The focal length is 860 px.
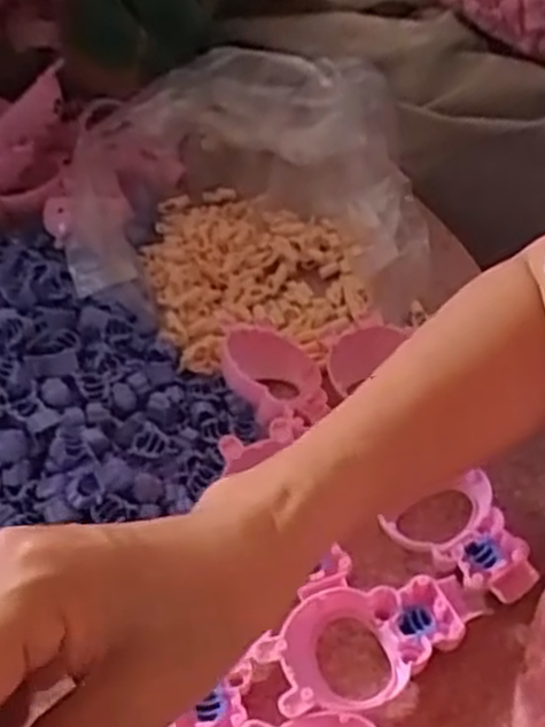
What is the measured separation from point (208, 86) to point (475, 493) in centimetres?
32.1

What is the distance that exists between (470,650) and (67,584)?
0.794ft

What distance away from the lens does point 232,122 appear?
612 millimetres

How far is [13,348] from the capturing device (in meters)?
0.514

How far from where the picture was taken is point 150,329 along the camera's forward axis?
56.3 centimetres

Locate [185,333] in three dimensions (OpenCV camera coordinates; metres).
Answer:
(-0.054, -0.018, 0.549)

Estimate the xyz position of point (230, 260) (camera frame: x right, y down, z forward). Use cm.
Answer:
(-2.8, -6.8, 60.0)

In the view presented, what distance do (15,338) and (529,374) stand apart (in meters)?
0.296

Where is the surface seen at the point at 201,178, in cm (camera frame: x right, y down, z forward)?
(-5.6, -14.6, 71.8)

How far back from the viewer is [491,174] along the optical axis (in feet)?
2.353

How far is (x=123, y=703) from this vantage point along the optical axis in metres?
0.233

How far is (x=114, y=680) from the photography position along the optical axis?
0.762 ft

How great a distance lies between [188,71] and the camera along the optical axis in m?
0.560

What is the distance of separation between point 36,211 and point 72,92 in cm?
11.0

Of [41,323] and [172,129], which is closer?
[41,323]

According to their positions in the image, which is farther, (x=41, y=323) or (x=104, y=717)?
(x=41, y=323)

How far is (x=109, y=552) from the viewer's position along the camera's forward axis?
237 mm

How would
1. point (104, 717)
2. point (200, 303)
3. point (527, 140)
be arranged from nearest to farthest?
point (104, 717)
point (200, 303)
point (527, 140)

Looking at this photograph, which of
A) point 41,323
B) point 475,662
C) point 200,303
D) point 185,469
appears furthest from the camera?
point 200,303

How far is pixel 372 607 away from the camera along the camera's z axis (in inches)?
15.89

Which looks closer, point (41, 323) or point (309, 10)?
point (41, 323)

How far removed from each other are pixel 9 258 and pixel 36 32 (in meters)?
0.293

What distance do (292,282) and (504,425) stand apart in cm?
25.2
